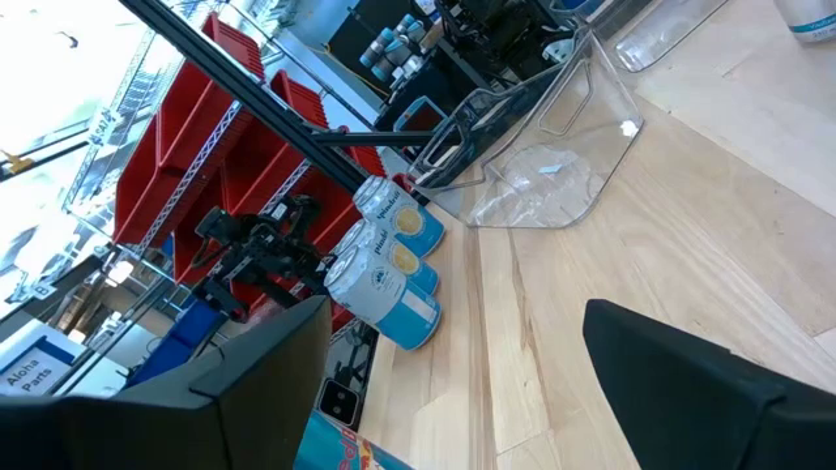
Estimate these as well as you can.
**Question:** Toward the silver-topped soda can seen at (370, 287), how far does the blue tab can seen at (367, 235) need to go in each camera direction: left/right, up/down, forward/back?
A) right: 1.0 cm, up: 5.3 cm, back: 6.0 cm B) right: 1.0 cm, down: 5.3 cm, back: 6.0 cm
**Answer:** B)

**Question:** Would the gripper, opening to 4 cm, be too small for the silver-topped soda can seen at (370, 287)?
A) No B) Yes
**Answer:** B)

